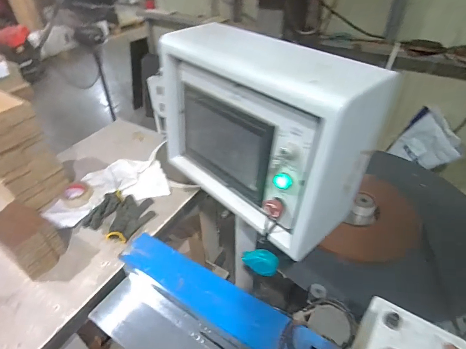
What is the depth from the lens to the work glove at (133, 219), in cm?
104.5
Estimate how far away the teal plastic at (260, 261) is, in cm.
67.3
